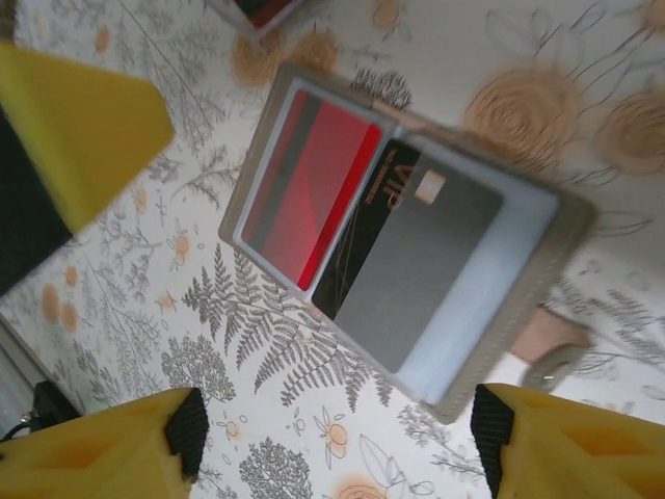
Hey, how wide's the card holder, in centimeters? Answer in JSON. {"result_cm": 9.7}
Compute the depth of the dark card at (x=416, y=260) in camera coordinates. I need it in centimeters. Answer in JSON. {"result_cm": 16.6}
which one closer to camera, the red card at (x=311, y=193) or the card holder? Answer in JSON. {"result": "card holder"}
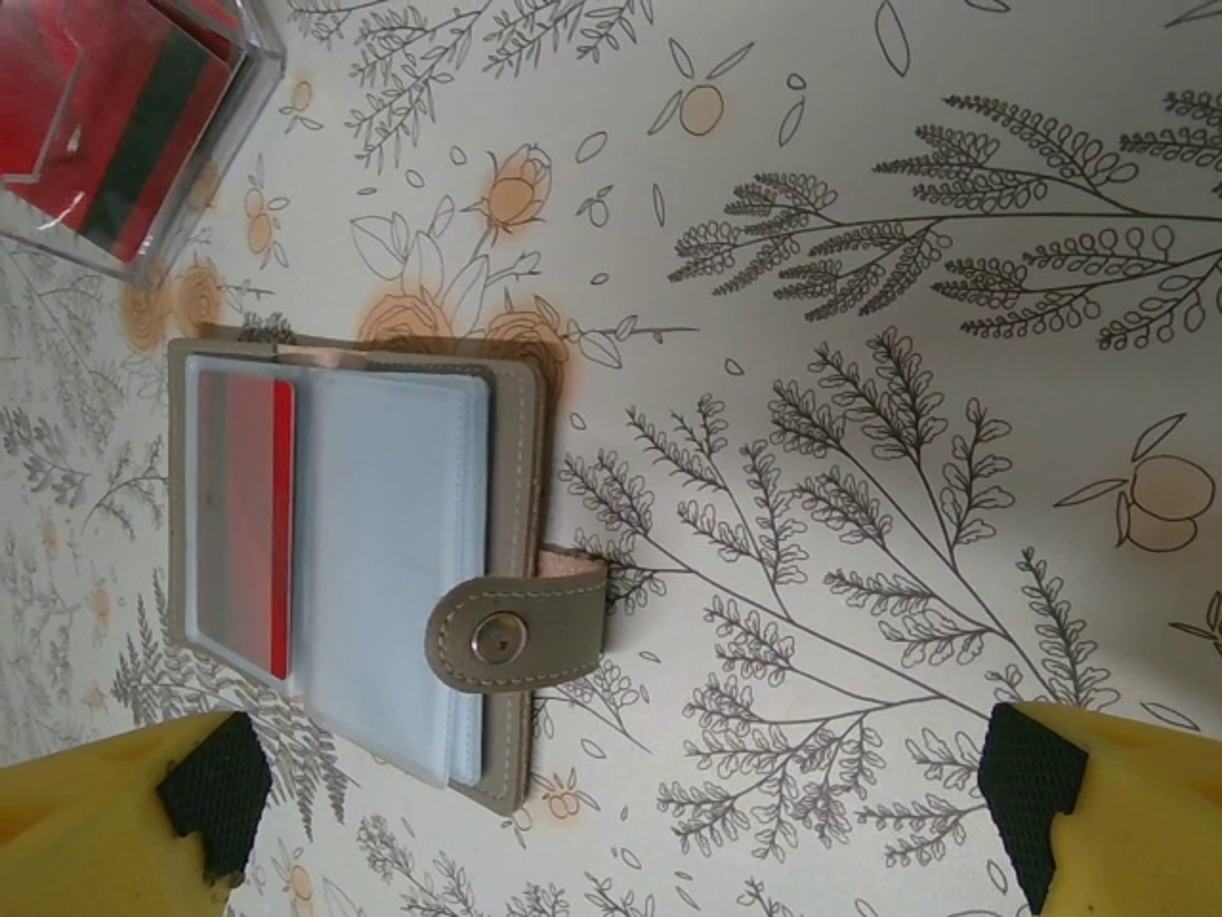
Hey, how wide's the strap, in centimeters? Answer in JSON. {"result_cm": 2.2}
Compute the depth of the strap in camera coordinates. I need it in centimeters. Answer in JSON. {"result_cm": 13.5}
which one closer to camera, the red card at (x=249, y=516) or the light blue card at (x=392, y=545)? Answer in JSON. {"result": "light blue card"}
